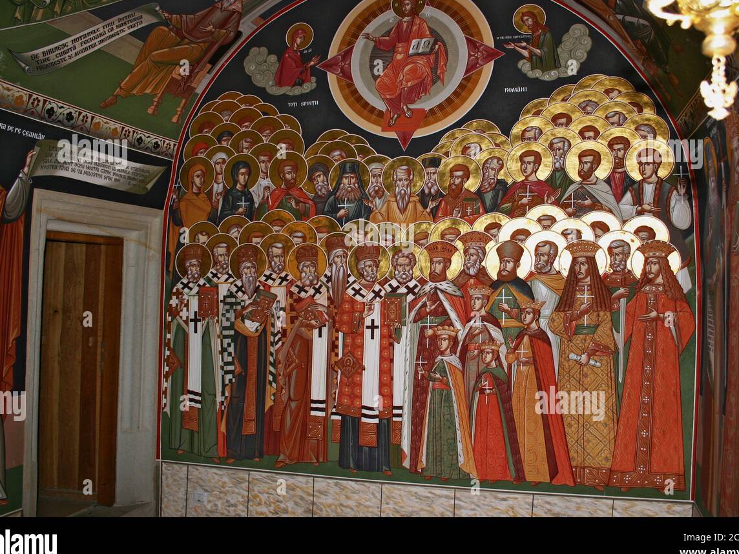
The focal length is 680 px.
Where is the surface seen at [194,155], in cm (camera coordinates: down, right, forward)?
(-127, -183, 707)

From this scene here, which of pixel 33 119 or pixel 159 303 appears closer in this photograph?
pixel 33 119

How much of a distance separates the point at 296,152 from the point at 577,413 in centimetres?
365

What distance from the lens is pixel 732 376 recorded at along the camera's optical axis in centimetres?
464

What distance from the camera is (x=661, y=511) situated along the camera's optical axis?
5.78m

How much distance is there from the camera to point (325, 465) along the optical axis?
21.6 ft

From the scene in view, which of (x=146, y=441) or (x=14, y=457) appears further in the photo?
(x=146, y=441)

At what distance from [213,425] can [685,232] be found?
4842 millimetres

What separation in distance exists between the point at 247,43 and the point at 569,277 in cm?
396

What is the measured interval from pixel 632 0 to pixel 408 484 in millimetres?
4555

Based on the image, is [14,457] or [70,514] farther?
[70,514]

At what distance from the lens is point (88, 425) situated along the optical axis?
7053mm

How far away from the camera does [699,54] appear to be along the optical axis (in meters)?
4.88

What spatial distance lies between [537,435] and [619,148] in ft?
8.72

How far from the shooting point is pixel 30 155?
5.70m

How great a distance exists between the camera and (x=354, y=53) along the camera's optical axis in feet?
21.9

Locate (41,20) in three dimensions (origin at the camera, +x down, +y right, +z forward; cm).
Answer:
(-199, -254, 526)

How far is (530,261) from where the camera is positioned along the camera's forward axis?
6.11m

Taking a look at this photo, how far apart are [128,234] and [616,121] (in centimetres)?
484

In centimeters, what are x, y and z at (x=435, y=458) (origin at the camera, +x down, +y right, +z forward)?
(168, 61, 627)

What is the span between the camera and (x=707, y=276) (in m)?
5.56
